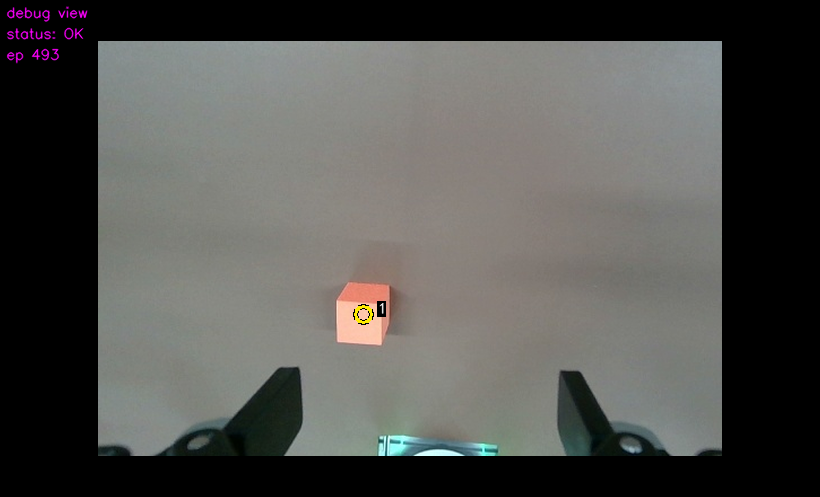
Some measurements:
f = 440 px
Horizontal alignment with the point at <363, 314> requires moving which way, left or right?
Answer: left
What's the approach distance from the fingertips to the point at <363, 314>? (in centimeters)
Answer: approx. 40.9 cm
